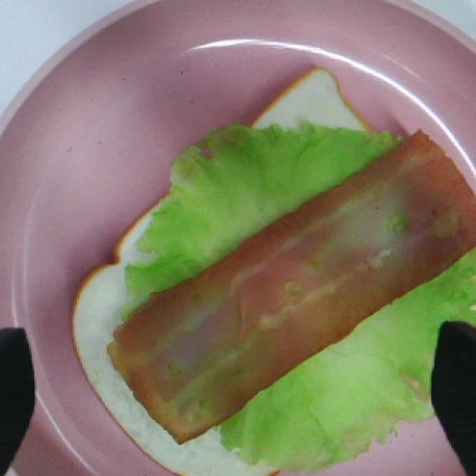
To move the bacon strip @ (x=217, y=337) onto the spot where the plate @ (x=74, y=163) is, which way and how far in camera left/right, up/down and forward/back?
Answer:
Left 5 cm, then up 6 cm, then forward 4 cm.
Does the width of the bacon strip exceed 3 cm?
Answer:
Yes.
